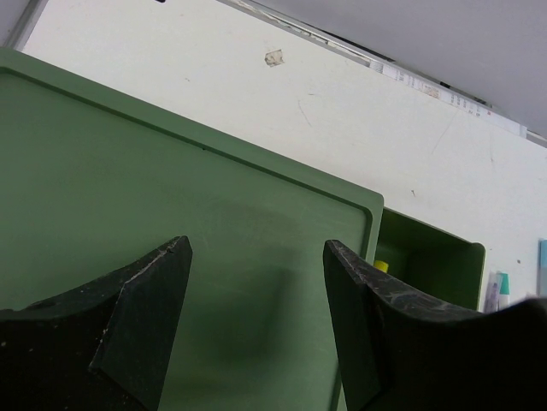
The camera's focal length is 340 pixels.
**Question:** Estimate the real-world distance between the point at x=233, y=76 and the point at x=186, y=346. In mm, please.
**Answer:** About 361 millimeters apart.

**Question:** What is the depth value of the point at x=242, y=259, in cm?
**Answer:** Approximately 15.9 centimeters.

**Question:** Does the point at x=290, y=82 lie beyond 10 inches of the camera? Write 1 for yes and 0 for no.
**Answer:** 1

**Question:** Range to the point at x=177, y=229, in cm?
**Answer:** About 15.3 centimeters from the camera.

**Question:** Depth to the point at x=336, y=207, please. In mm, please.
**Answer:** Roughly 178 millimeters.

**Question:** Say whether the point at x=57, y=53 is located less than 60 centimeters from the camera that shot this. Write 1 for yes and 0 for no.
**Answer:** 1

